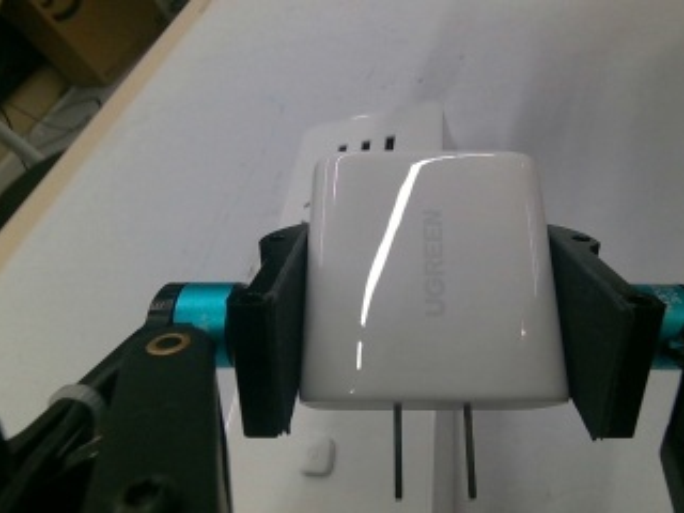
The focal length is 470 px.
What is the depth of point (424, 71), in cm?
33.4
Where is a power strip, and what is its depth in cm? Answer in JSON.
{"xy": [340, 441], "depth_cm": 16.7}
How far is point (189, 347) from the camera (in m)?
0.07
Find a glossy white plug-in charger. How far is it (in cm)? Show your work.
Pixel: (430, 321)
Endpoints: (434, 154), (434, 407)
Size in pixels = 407 - 154 = 253 px
True size ≈ 5.1 cm
Depth = focal length · true size / size in pixels = 470 · 5.1 / 253 = 9.5 cm
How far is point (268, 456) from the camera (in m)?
0.17
